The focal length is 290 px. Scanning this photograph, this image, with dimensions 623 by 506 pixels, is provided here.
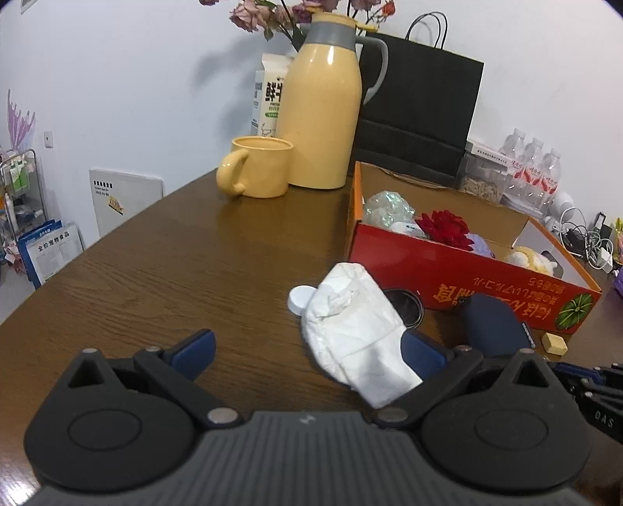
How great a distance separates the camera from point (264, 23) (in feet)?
1.346

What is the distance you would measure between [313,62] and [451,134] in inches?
12.39

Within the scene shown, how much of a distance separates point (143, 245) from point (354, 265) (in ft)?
0.730

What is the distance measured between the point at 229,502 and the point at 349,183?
558 mm

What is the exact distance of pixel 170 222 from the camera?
0.329m

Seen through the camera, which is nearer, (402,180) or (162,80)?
(402,180)

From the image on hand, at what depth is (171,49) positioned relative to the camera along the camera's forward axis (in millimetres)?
628

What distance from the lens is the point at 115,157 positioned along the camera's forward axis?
85.4cm

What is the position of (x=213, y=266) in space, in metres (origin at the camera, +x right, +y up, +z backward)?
(-0.093, -0.007, -0.271)

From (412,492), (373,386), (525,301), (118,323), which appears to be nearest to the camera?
(412,492)

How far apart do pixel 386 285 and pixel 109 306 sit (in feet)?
0.797

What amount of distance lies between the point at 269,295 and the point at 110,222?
1.109 metres

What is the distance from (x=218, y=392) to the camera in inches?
6.43

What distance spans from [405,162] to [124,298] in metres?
0.559

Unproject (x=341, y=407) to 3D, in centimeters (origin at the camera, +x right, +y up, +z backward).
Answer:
(2.1, -9.4, -16.8)

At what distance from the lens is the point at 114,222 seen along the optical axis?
0.998m

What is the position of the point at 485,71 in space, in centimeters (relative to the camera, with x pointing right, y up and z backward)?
(43.0, 45.8, -49.8)

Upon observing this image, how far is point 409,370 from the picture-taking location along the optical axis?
18.5cm

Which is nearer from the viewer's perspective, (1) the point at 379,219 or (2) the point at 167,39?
(1) the point at 379,219

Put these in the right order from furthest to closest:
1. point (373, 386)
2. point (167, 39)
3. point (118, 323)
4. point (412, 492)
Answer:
point (167, 39)
point (118, 323)
point (373, 386)
point (412, 492)

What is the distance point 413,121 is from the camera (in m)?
0.523

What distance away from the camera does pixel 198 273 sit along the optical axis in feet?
0.851

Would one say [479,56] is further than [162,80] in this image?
No
